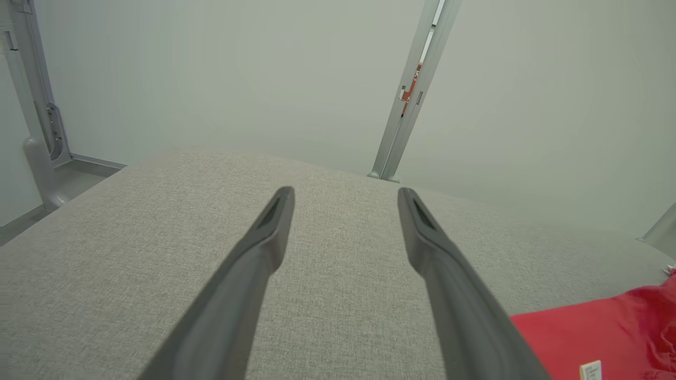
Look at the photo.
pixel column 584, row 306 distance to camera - 28.1cm
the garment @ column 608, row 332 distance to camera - 25.1cm
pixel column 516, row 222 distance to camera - 44.8cm
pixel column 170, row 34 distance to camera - 64.5cm
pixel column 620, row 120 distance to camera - 68.6cm
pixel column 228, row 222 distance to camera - 29.1cm
